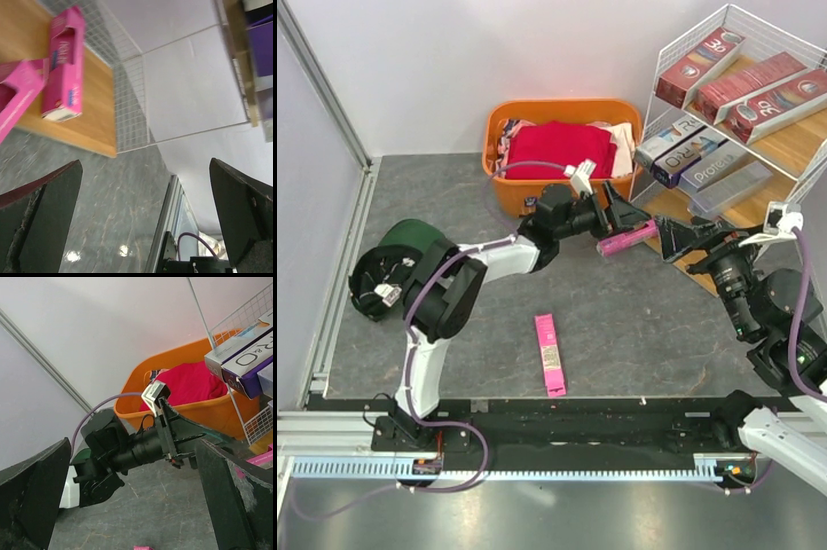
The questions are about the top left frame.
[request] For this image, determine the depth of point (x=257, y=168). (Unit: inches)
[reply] 24.7 inches.
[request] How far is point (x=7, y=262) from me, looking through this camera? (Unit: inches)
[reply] 2.9 inches.
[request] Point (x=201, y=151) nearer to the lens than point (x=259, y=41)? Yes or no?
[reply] No.
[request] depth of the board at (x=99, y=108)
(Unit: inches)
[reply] 15.7 inches.
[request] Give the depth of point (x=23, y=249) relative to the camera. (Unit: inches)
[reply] 3.2 inches.
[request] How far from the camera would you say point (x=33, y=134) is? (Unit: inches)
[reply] 11.1 inches.
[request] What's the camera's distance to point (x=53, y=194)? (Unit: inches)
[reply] 4.2 inches.
